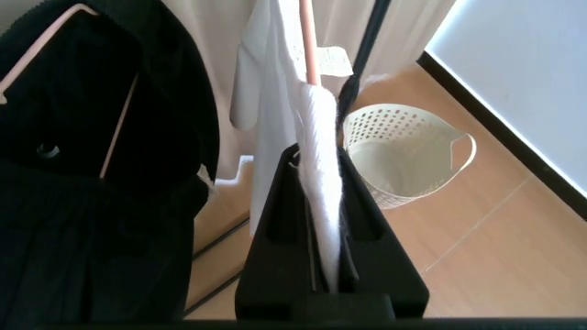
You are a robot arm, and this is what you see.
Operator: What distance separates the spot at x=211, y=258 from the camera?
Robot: 118.9 cm
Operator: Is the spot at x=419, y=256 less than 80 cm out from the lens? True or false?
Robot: False
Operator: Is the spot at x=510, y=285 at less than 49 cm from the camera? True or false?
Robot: False
